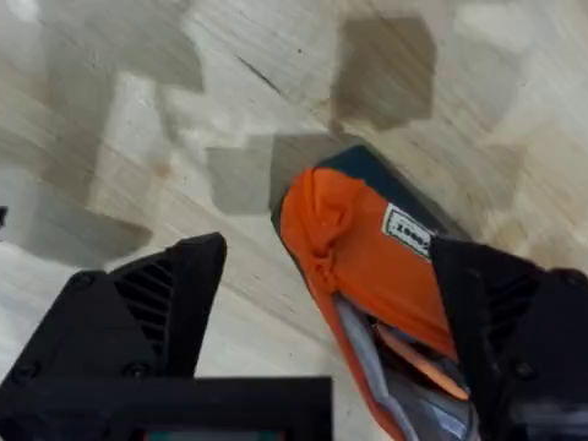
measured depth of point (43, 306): 0.339 metres
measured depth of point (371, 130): 0.261 metres
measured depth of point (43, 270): 0.322 metres
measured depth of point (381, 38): 0.236 metres
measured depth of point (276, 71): 0.248 metres
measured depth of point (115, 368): 0.130 metres
